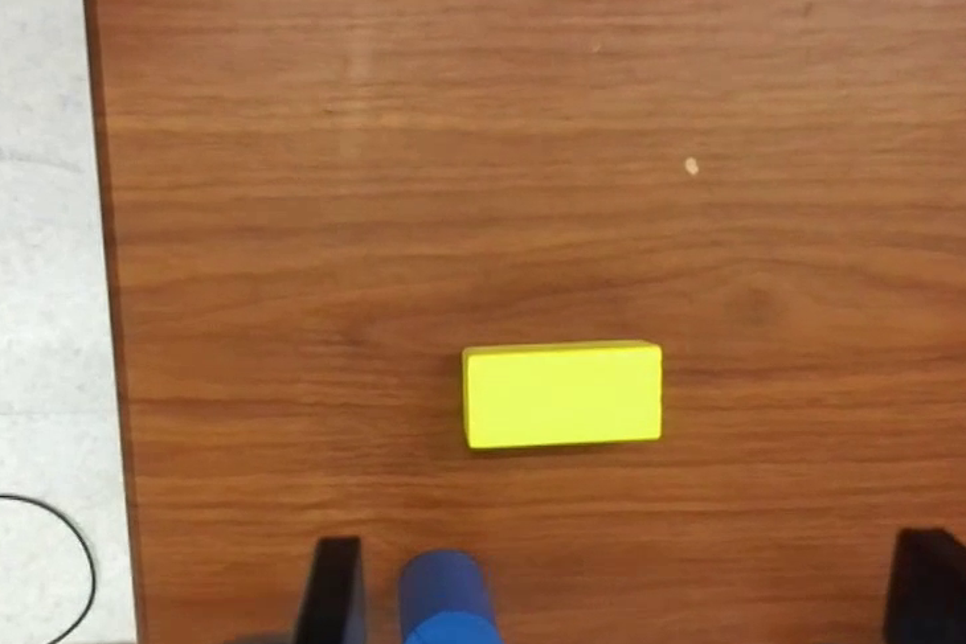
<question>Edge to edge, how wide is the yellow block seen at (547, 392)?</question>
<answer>Around 0.031m, I'd say.</answer>
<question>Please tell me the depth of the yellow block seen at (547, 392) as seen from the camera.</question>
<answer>0.303m.</answer>
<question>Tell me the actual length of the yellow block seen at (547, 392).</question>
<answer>Around 0.061m long.</answer>
